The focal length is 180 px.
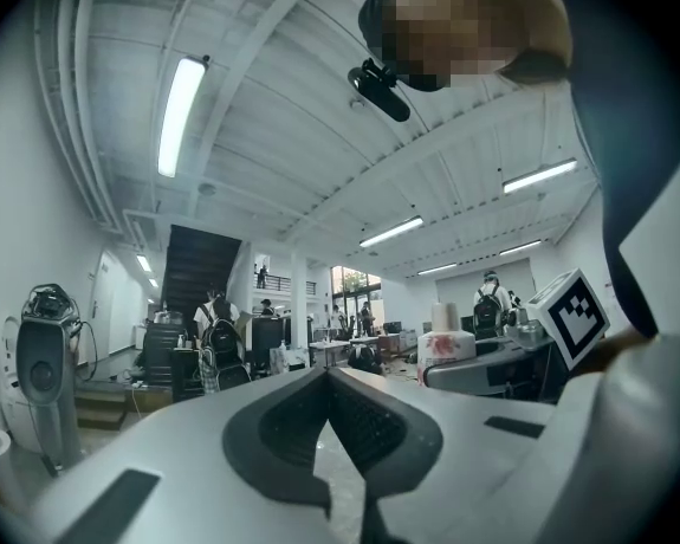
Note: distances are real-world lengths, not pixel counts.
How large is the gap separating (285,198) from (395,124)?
5.516 feet

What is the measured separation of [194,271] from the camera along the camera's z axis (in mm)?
2876

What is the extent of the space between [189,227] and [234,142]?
169.3cm

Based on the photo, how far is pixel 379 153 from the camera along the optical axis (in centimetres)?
182.2

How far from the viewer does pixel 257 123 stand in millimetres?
1299

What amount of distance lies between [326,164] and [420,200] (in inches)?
63.44

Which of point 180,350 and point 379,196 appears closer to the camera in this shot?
point 180,350

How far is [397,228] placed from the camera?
278.3 centimetres

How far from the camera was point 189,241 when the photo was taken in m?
2.63

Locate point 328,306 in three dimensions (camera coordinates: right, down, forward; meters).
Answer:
(-0.359, 1.077, 5.412)

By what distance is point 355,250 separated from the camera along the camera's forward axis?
4344 mm

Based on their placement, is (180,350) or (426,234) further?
(426,234)

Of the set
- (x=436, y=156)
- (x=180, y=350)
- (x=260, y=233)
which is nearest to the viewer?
(x=180, y=350)

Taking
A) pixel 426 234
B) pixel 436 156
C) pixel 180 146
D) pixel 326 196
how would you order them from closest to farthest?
pixel 180 146 → pixel 436 156 → pixel 326 196 → pixel 426 234

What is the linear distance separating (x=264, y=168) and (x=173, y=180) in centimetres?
123.8

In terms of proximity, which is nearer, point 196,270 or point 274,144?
point 274,144

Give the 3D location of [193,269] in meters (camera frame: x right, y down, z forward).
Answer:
(-2.854, -0.080, 2.849)

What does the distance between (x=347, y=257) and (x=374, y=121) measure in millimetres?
3261

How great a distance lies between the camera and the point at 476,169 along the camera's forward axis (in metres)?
1.97

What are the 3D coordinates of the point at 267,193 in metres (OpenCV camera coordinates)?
(-0.984, -1.104, 2.254)

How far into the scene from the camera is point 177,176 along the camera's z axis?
1562 millimetres

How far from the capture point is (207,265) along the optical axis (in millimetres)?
3010

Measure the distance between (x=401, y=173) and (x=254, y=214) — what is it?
2.28 meters
